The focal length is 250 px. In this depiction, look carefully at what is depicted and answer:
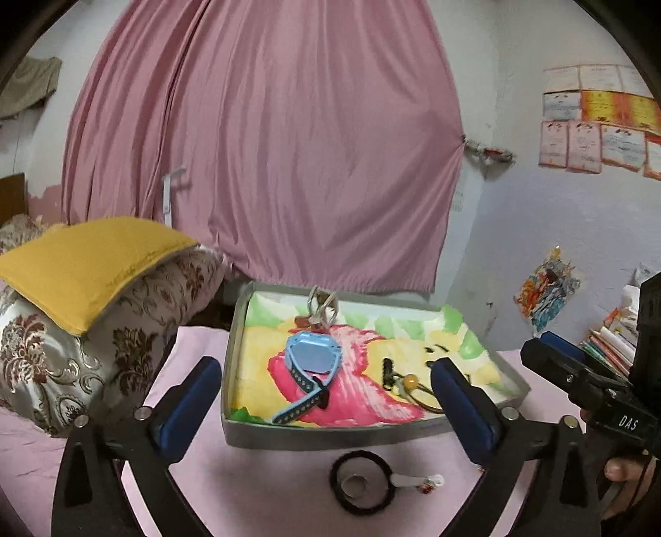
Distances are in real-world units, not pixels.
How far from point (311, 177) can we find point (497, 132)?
123.2 cm

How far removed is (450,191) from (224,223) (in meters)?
1.260

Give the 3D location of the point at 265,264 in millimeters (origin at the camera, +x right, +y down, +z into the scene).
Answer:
(-330, -125, 1333)

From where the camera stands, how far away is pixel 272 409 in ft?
0.642

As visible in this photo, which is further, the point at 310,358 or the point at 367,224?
the point at 367,224

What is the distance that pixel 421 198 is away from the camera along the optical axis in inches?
49.87

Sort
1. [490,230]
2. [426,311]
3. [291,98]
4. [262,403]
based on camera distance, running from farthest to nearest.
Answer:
[490,230] → [291,98] → [426,311] → [262,403]

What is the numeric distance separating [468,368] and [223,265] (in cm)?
102.0

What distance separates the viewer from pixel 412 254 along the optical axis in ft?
4.526

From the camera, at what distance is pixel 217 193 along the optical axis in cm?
113.5

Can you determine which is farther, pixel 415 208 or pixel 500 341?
pixel 415 208

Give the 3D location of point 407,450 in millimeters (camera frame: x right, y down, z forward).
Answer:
(71, 143, 182)

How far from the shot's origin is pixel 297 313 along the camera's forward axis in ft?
1.207

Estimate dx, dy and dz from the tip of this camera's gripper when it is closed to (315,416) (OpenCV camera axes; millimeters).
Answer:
(-9, 74, 66)

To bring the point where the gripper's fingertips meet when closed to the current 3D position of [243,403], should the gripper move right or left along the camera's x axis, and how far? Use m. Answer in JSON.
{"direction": "left", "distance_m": 0.070}

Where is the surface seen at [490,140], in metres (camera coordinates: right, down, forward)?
(1.042, -0.938, 1.159)

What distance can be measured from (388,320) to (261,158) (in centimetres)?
107.1

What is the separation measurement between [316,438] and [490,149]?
1598 millimetres

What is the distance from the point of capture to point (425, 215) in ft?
4.230

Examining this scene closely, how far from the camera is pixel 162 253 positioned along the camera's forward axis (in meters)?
0.546

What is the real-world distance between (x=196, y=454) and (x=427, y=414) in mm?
210

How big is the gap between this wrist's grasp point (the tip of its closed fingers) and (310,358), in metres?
0.112

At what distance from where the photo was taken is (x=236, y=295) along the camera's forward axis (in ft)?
4.632

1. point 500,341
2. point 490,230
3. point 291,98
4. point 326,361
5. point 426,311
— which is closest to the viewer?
point 326,361

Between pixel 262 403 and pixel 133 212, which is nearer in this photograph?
pixel 262 403

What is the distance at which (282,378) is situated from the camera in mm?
238

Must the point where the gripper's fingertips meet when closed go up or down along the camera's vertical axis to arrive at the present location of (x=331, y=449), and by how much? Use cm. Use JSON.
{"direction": "down", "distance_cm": 9.3}
